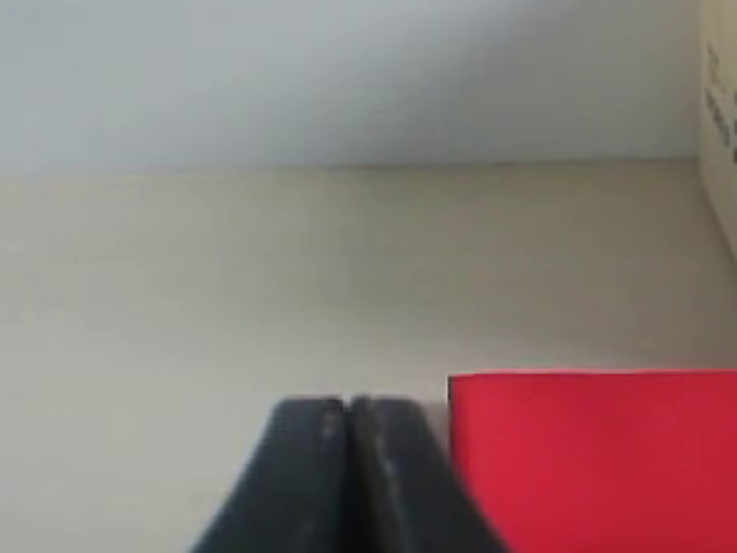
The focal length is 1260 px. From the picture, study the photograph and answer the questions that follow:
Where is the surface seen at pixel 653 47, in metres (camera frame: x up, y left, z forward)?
(0.117, -0.146, 0.640)

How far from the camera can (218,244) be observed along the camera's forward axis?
24.32 inches

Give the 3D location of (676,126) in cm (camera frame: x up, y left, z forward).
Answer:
(7.9, -16.3, 66.5)

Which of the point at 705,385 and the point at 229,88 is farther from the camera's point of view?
the point at 229,88

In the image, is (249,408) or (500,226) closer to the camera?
(249,408)

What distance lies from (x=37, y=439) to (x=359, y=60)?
0.265 m

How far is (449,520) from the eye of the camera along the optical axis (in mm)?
94

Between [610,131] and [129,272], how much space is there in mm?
263

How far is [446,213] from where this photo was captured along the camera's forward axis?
25.08 inches

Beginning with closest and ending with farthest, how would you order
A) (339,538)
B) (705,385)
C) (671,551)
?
(339,538) → (671,551) → (705,385)

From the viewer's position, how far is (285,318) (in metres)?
0.555

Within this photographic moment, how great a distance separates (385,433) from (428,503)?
0.013 meters

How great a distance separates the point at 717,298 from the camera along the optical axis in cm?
55.6

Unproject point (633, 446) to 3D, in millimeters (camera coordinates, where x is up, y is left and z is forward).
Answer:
(-57, -89, 435)

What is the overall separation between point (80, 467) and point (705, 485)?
0.221 metres

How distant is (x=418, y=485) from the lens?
0.099 m

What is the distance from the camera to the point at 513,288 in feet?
1.870

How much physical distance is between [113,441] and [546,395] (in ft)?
0.536

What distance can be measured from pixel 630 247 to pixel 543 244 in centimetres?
4.0

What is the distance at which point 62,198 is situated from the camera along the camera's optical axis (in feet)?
2.200

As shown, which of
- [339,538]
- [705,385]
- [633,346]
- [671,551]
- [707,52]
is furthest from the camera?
[707,52]

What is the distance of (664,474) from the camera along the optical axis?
0.423m

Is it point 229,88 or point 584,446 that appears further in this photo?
point 229,88
